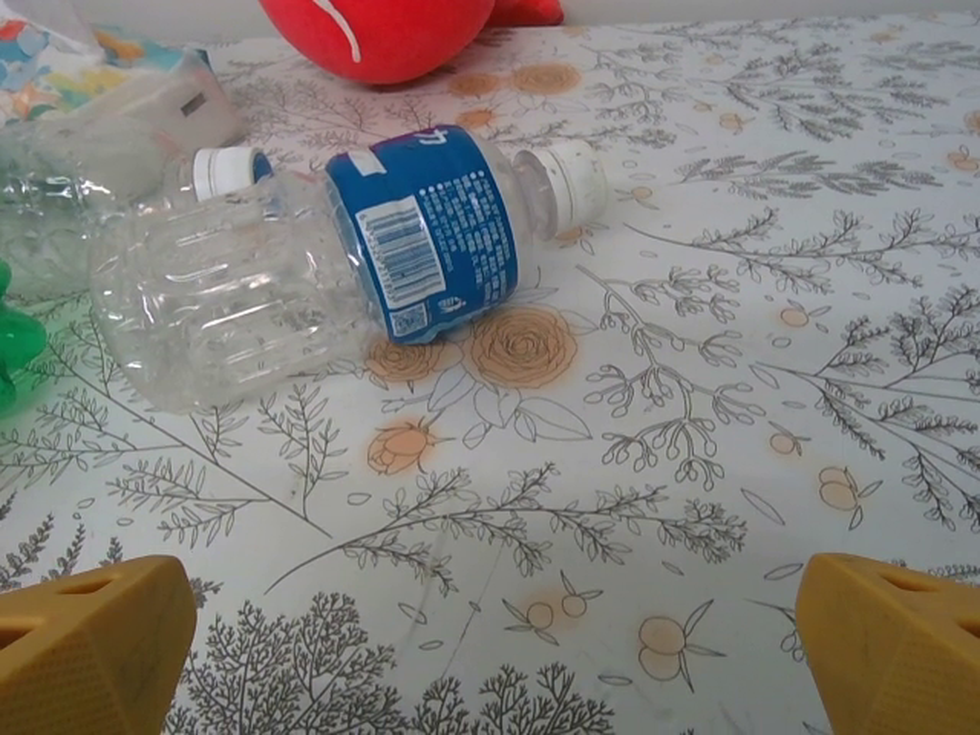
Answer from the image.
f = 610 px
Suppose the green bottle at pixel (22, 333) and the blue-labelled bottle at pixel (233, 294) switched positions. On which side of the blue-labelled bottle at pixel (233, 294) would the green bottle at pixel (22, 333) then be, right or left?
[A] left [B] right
B
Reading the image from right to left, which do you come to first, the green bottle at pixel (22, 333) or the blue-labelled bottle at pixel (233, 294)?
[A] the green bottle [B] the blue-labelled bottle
B
